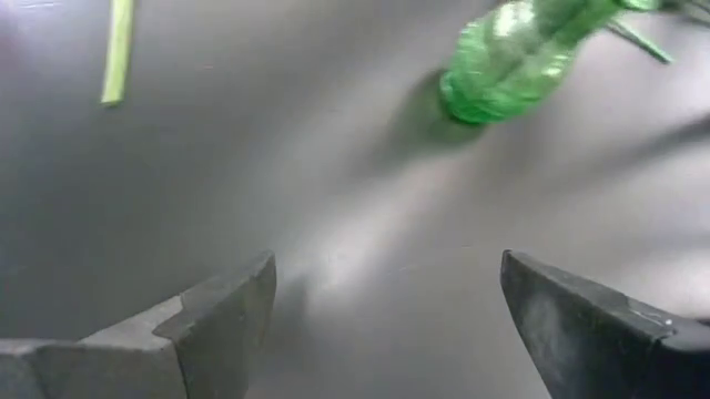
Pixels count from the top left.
Estimate the distance from the camera to point 424,265. (in centimetres) Round it. Format: JSON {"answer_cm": 25}
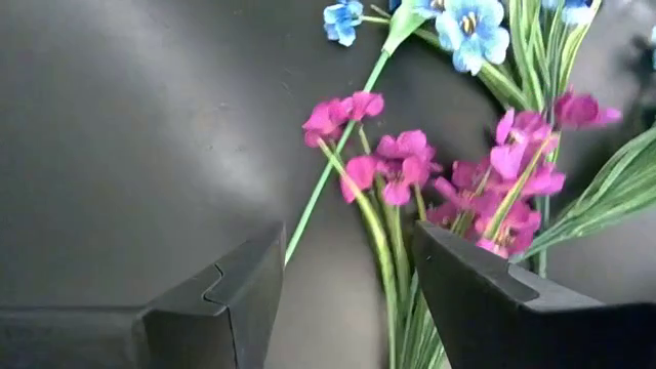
Estimate the distance from the camera to point 132,165. (in centimetres) Round it. Format: JSON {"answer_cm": 21}
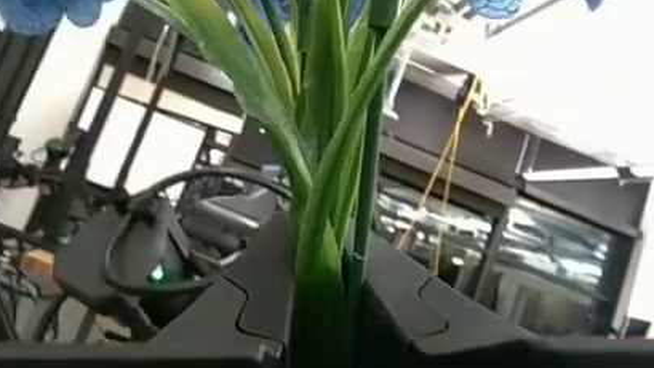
Estimate the distance from the camera to point 443,168. (in centimetres) Round it. Format: JSON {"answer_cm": 507}
